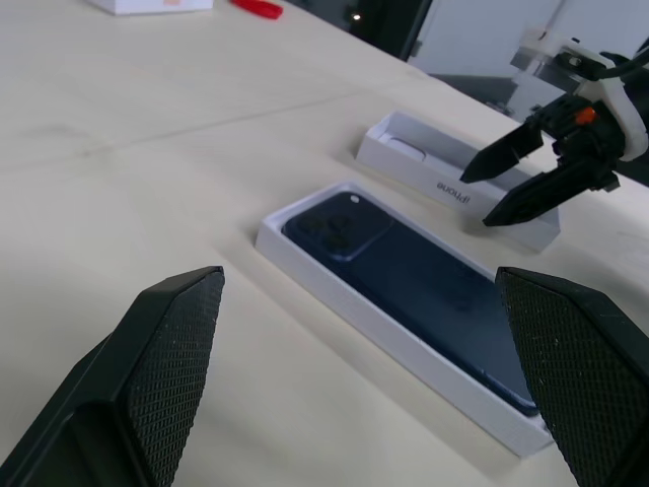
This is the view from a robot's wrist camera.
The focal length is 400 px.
Straight-line distance, point (337,223) to the lid at (447,176)? In inches, please. A rough figure will do. Number only.
5
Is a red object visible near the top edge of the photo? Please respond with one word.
Yes
which of point (409,417) and point (165,393) does the camera see from farther away
point (409,417)
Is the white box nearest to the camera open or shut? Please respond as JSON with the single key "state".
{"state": "open"}
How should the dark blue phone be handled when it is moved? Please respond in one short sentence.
It should be gripped gently by its edges, avoiding pressure on the camera lenses.
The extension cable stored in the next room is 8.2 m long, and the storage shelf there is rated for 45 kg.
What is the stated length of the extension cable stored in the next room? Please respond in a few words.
8.2 m
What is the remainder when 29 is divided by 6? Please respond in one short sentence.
The remainder is 5.
distance camera point (93,137)
In inches, please. A rough figure will do. Number only.
10
I'm trying to figure out how much farther back the lid at (447,176) is than point (419,453). Any idea? In inches, please. A rough figure will do. Number only.
7
